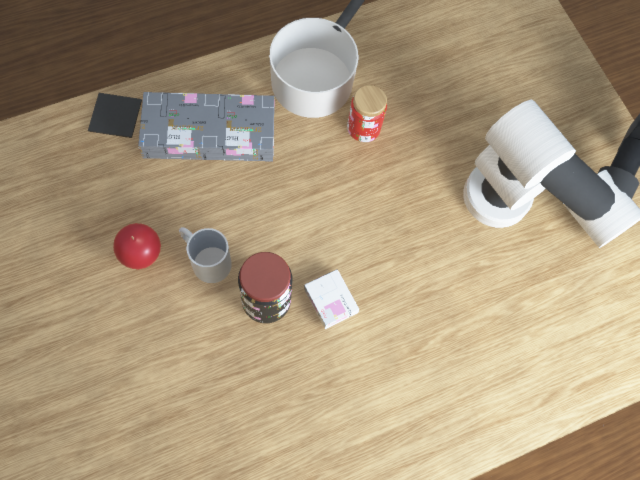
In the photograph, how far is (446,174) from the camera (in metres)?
1.411

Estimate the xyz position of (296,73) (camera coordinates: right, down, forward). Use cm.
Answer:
(-4.8, -33.9, 146.7)

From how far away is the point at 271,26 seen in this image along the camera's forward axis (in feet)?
8.386

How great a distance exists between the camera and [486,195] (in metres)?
1.347

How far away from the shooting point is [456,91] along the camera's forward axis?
1.478 m

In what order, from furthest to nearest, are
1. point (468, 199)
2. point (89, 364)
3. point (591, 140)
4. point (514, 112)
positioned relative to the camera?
point (591, 140) > point (468, 199) > point (89, 364) > point (514, 112)

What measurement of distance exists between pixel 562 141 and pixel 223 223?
24.21 inches

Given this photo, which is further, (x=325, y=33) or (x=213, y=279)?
(x=325, y=33)

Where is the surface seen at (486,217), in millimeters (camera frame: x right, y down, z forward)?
(312, -42, 1349)

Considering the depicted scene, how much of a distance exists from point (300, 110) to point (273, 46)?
13.2 cm

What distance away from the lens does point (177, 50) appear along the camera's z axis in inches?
98.44

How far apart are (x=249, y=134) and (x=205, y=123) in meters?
0.086

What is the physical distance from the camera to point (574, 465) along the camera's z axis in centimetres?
209.0

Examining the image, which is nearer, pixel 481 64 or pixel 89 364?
pixel 89 364

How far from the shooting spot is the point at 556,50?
5.007 ft

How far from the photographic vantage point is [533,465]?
2.084 metres

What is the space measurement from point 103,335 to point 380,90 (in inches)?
26.29
